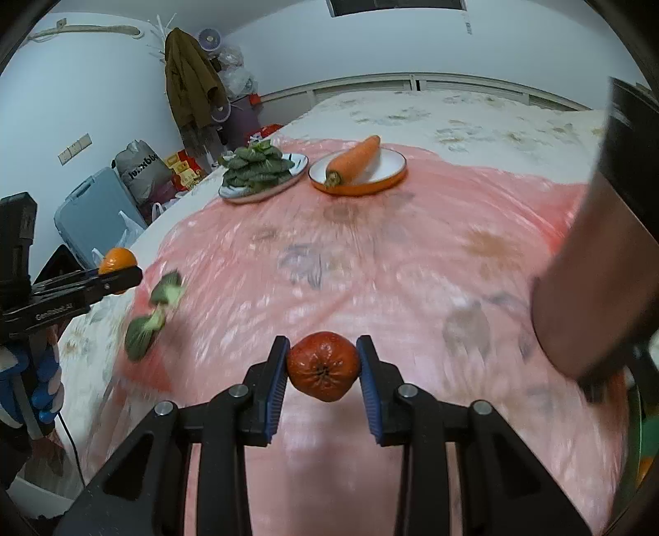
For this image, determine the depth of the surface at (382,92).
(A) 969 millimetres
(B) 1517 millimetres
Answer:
(A) 969 millimetres
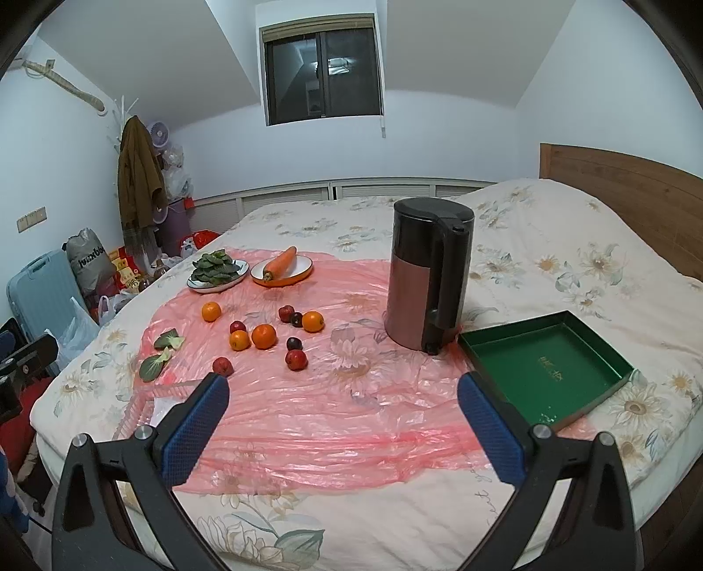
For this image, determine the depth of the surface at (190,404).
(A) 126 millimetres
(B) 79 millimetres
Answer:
(B) 79 millimetres
